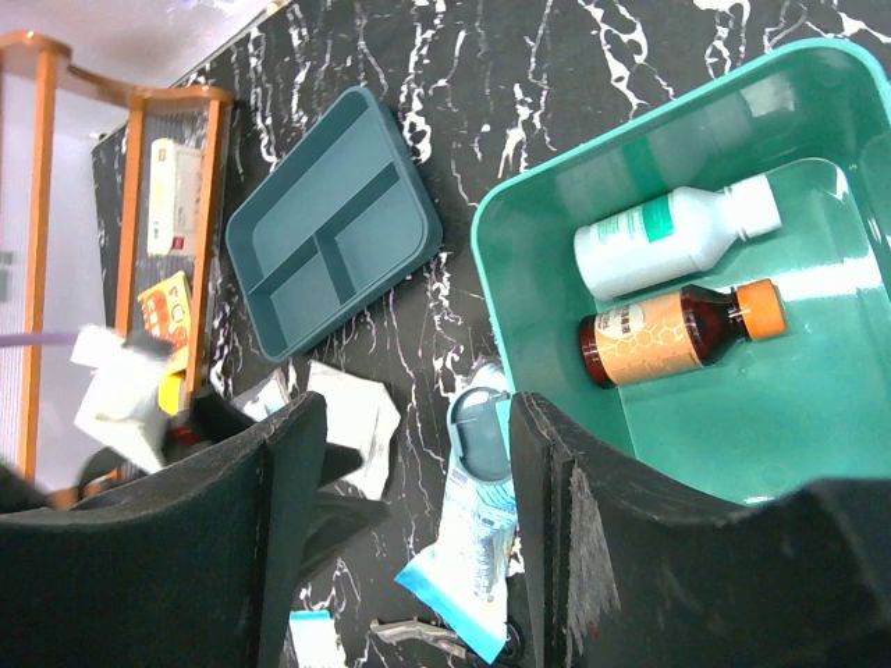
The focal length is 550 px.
| approx. length of the amber bottle at x=673, y=333 | 0.099 m |
| approx. length of the orange cap | 0.028 m |
| width (the white bottle at x=675, y=235) | 0.041 m |
| the amber bottle at x=673, y=333_width | 0.039 m |
